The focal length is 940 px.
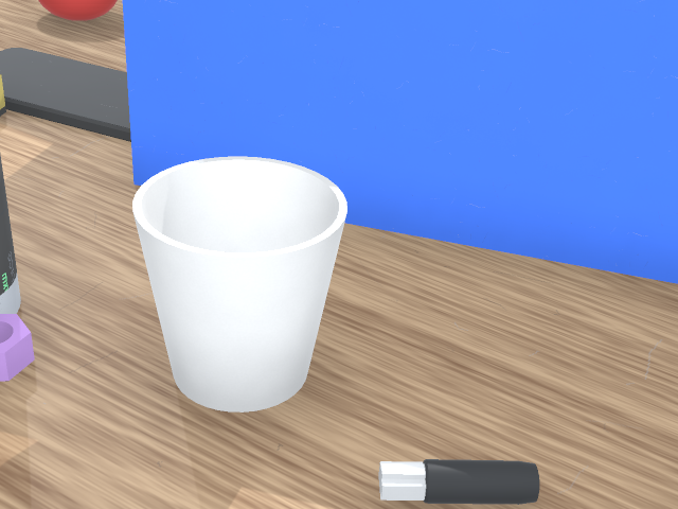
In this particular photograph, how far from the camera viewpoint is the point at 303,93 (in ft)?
1.501

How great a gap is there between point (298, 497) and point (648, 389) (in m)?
0.156

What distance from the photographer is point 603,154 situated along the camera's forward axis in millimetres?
432

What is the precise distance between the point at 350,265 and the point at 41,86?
26.5 centimetres

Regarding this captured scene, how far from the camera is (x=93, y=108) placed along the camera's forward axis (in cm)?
57.3

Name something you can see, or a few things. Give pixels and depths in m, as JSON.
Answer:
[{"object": "plug", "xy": [460, 481], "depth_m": 0.314}, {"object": "cup", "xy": [239, 299], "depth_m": 0.321}]

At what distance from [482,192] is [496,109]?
0.143ft

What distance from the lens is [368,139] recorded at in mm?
460

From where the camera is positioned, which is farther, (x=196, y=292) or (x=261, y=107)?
(x=261, y=107)

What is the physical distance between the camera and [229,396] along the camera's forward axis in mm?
351

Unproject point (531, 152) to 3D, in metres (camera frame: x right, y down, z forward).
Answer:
(0.091, -0.048, 0.441)

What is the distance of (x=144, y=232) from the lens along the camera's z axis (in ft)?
1.057

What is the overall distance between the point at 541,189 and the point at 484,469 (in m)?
0.174

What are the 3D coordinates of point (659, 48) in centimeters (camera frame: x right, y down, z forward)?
(13.9, -8.9, 40.2)

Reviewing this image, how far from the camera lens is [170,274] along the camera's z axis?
32.3cm

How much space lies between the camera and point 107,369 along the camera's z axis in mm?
375

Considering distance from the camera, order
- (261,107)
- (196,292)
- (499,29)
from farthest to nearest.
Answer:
(261,107) → (499,29) → (196,292)
